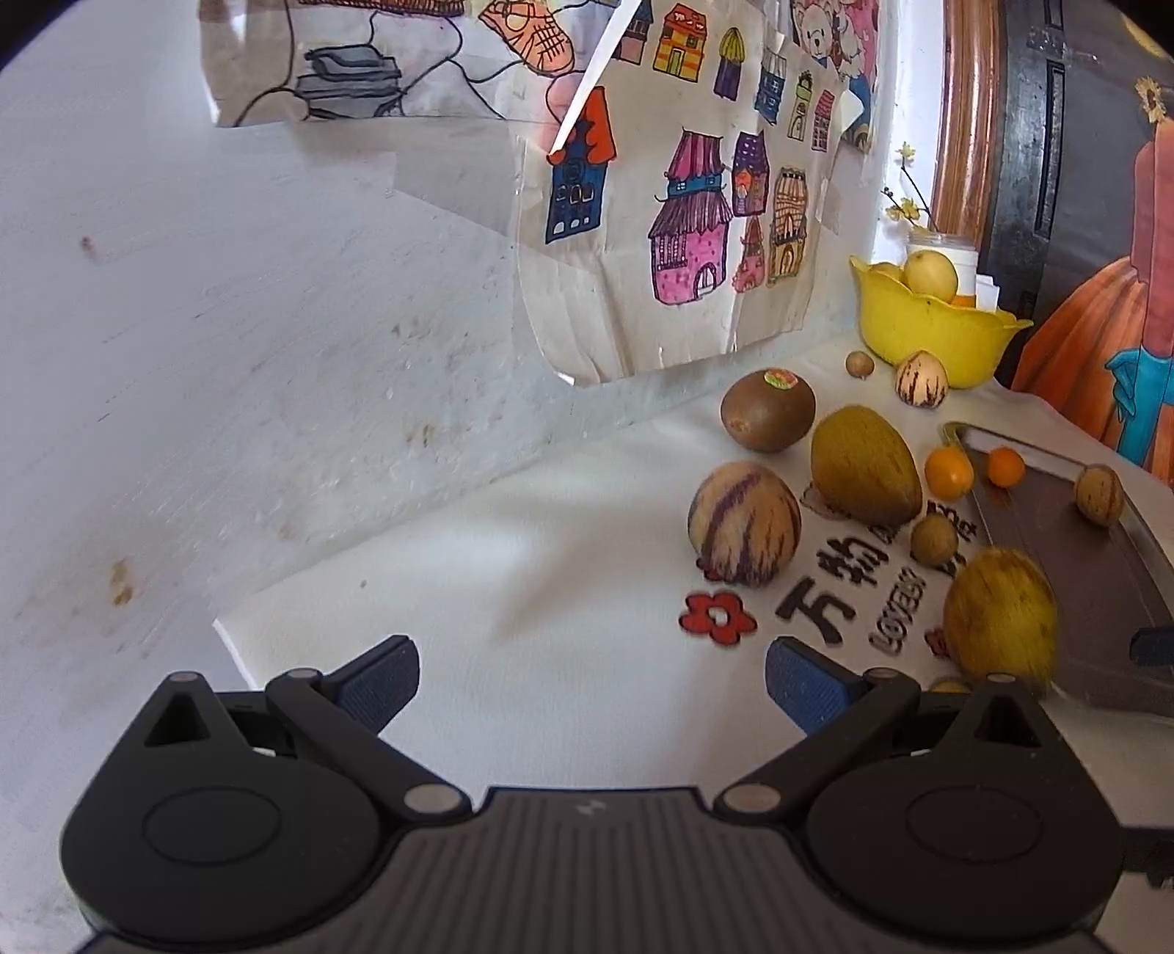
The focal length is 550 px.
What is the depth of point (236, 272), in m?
0.143
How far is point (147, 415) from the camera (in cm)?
13.8
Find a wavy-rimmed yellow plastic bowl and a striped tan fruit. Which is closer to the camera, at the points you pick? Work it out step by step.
Wavy-rimmed yellow plastic bowl: at (902, 323), depth: about 46.1 cm
Striped tan fruit: at (743, 514), depth: about 21.0 cm
Depths: 21.0 < 46.1
Closer: striped tan fruit
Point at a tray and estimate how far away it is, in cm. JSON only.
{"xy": [1017, 518], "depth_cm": 29.2}
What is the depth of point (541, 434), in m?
0.293
